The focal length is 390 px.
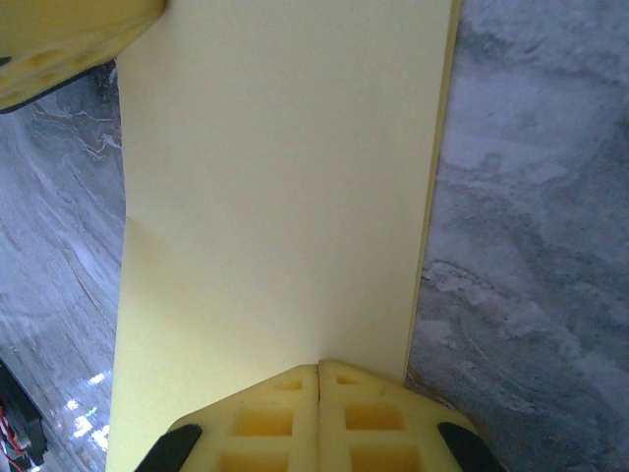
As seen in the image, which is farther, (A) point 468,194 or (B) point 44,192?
(B) point 44,192

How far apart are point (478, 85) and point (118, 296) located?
0.15 meters

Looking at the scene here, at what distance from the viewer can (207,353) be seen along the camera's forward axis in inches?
4.84

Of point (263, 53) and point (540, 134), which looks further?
point (263, 53)

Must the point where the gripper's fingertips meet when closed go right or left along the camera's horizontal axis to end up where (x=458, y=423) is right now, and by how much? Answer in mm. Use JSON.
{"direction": "right", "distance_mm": 23}

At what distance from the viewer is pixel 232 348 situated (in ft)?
0.37

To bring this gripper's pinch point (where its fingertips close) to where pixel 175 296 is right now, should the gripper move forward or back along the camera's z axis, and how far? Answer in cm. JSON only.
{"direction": "forward", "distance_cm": 3.2}

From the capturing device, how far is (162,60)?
3.89 inches

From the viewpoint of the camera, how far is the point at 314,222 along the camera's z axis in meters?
0.08

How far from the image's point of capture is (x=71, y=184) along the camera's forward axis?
15.5 centimetres

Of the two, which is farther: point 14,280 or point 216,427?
point 14,280

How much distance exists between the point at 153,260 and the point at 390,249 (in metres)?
0.09

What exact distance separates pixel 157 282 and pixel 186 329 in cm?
1.9

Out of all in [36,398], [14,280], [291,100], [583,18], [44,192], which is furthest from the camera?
[36,398]

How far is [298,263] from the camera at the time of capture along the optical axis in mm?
89

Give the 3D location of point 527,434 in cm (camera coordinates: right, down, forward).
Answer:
(3.7, 3.5, 6.7)

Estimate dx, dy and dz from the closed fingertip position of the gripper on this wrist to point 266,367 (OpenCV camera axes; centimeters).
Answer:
(-1.5, 0.1, 1.3)

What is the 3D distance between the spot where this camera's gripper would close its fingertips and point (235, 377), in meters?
0.04

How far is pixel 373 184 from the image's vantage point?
72 millimetres

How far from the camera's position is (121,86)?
114mm

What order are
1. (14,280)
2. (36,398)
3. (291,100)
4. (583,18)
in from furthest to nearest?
(36,398)
(14,280)
(291,100)
(583,18)

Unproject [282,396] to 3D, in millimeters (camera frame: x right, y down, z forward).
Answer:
(-6, 31, 73)

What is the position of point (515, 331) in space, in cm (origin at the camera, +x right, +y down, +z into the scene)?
(3.3, 1.6, 6.3)

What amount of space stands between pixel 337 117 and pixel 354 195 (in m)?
0.01

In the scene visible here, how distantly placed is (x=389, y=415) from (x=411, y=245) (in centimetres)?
3.2

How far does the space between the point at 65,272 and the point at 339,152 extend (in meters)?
0.18

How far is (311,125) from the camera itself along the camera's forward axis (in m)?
0.08
